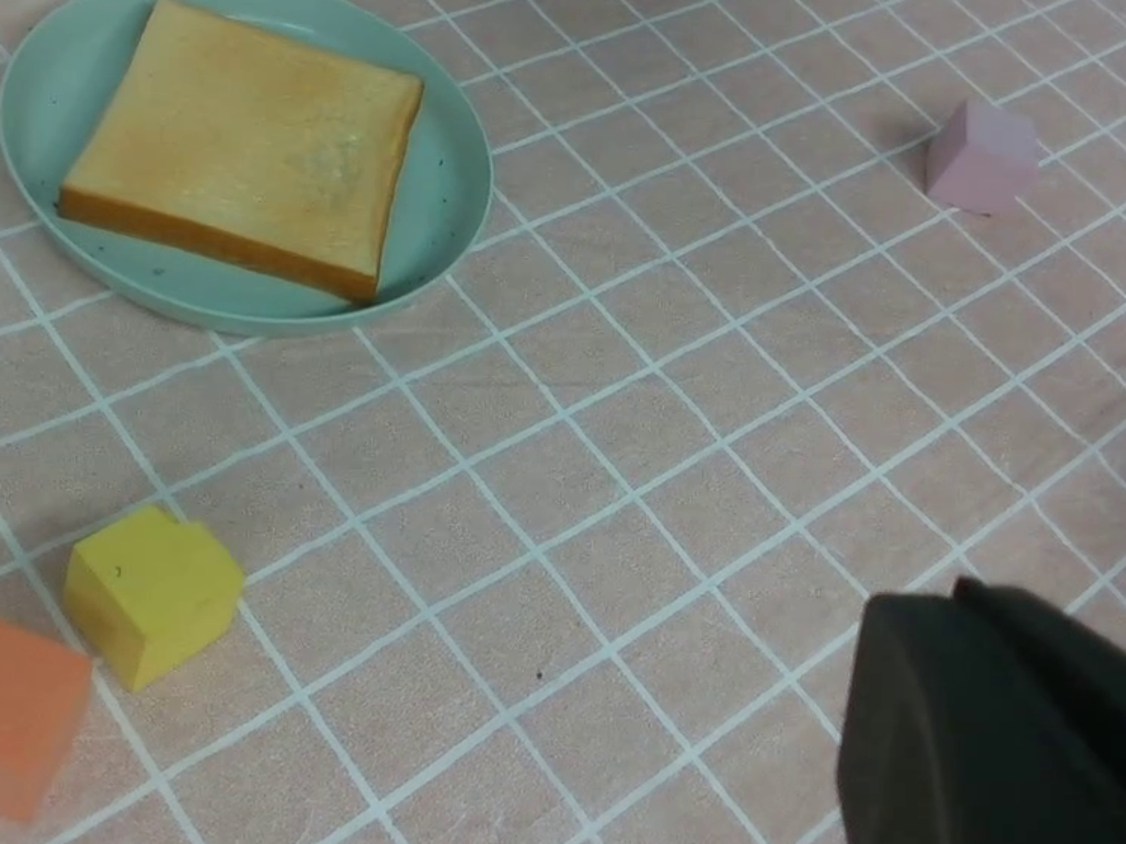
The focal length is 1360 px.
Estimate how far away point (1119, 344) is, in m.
0.626
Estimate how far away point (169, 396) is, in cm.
47.1
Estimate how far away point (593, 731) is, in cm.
43.2
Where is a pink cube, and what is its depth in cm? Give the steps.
Location: (984, 156)
Edges: (963, 208), (1003, 110)
Size in the image = sqrt((1003 - 963)^2 + (208 - 110)^2) = 106 px
Real size ≈ 5.2 cm
Depth = focal length * real size / size in the image = 1360 * 5.2 / 106 = 66.7 cm
